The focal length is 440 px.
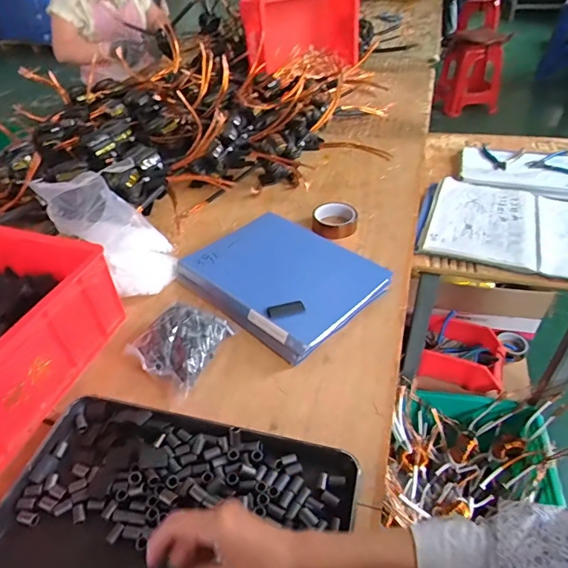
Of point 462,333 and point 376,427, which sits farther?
point 462,333

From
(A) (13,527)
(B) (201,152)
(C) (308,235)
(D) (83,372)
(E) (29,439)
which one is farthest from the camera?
(B) (201,152)

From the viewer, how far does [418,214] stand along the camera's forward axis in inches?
38.54

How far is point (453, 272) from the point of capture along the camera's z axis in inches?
35.71

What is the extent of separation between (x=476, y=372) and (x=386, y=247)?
53.8 cm

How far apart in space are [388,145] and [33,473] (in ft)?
3.37

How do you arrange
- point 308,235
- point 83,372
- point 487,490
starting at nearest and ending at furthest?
point 83,372, point 308,235, point 487,490

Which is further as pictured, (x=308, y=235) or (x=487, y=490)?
(x=487, y=490)

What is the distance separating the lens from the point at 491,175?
1.15 meters

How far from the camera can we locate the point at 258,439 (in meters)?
0.55

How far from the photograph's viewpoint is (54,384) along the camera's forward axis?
0.62 metres

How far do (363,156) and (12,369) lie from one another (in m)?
0.88

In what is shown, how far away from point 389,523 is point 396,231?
0.70 meters

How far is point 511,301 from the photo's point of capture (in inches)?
50.09

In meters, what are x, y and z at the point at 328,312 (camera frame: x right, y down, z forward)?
(0.071, 0.046, 0.713)

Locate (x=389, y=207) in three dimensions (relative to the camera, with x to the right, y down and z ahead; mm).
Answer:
(231, -166, 963)

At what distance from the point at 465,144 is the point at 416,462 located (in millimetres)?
913

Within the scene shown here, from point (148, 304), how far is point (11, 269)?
0.778 ft

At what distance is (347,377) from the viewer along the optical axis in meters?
0.64

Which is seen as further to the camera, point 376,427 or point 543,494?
point 543,494

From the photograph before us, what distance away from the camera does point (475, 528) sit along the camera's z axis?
0.41 m

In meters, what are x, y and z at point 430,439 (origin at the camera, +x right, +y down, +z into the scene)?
(0.393, 0.419, 1.190)

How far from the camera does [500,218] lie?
1003 mm
